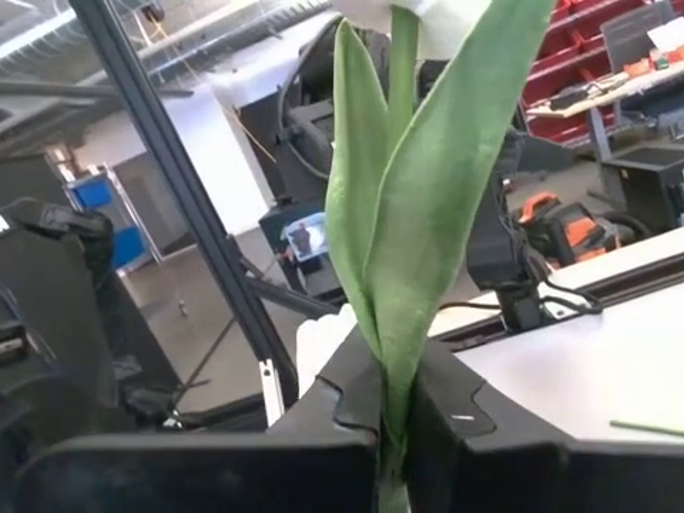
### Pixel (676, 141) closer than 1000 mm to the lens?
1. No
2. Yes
1. No

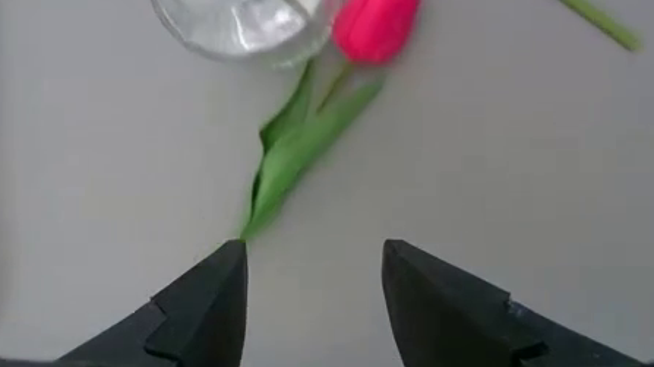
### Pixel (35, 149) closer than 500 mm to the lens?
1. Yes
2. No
1. Yes

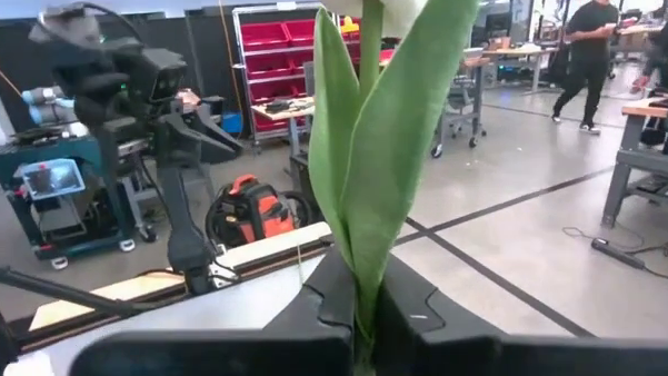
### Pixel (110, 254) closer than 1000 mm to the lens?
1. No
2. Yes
1. No

